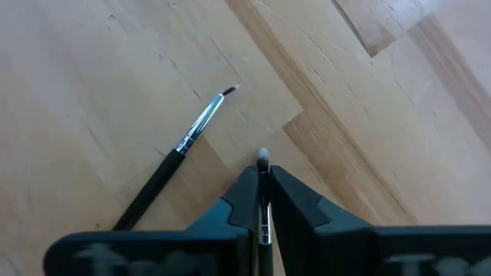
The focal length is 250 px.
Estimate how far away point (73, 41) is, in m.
0.10
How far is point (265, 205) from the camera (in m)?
0.10
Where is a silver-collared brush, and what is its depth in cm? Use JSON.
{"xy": [154, 186], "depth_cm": 9.9}
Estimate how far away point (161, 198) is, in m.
0.10
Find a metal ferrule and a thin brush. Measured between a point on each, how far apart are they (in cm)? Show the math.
Metal ferrule: pixel (196, 129), depth: about 10.4 cm
Thin brush: pixel (265, 250), depth: about 10.3 cm
Difference across the image: about 5.8 cm
Depth difference = 10.4 - 10.3 = 0.1 cm
Total distance = sqrt(difference across the image^2 + depth difference^2) = sqrt(5.8^2 + 0.1^2) = 5.8 cm
